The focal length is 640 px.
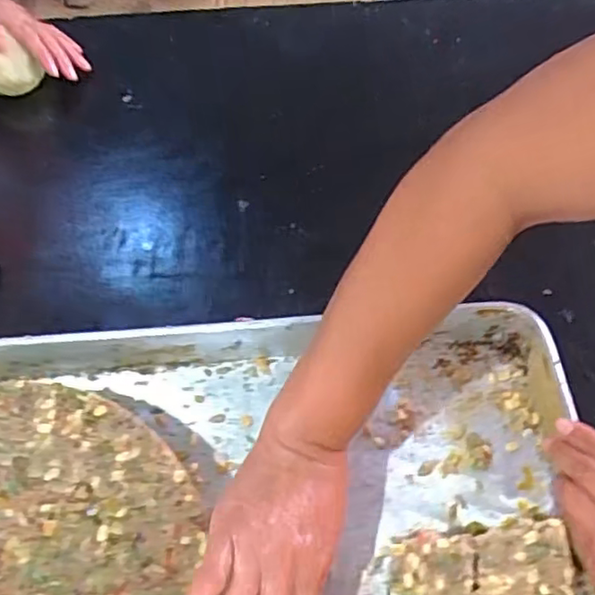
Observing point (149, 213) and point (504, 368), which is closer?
point (504, 368)

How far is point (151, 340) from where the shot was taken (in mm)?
521

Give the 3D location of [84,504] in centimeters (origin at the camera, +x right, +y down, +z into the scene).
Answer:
(-13.9, 13.6, 44.2)

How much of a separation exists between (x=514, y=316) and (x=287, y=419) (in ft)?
0.708

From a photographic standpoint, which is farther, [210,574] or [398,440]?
[398,440]

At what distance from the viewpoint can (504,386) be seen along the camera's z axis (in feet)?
1.671

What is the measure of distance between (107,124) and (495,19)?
0.510 metres

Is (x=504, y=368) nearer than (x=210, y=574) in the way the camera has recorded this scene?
No

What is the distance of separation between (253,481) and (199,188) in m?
0.353

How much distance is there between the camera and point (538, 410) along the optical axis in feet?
1.610

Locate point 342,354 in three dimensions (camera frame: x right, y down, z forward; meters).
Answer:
(0.027, 0.033, 0.376)

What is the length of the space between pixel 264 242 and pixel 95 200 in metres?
0.193

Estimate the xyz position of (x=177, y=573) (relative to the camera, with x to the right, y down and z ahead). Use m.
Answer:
(-0.074, 0.172, 0.415)

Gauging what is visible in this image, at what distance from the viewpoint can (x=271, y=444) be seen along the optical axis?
0.414 metres

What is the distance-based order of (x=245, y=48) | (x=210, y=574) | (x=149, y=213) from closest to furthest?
(x=210, y=574), (x=149, y=213), (x=245, y=48)

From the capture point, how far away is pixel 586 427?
1.408 feet

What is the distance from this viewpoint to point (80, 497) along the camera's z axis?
1.460 feet

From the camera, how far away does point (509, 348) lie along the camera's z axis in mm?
526

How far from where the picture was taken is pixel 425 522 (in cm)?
47.2

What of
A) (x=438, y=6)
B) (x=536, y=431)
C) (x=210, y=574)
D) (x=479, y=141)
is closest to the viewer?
(x=479, y=141)

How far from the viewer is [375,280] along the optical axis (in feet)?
1.114

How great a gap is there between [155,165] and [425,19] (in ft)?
1.327

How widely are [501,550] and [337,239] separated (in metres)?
0.326
